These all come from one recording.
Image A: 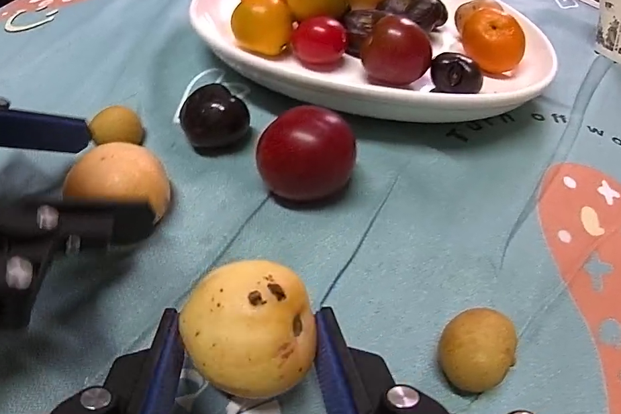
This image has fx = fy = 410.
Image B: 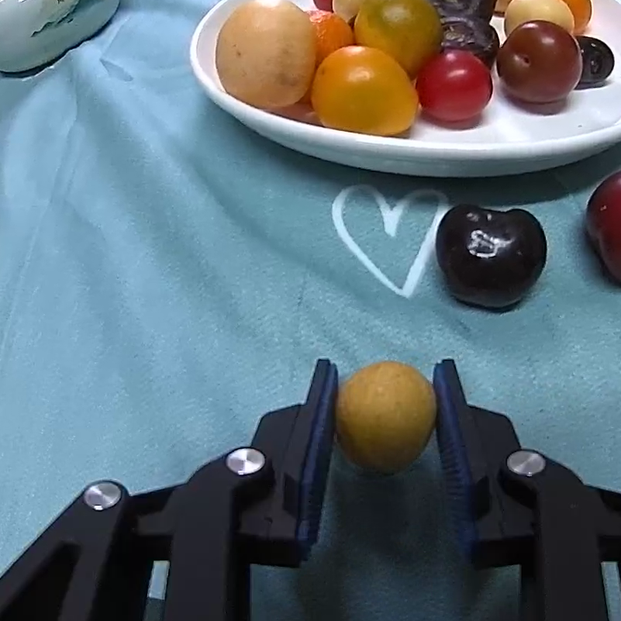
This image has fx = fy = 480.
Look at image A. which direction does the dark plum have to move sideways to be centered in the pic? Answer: Right
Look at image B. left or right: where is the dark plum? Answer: Right
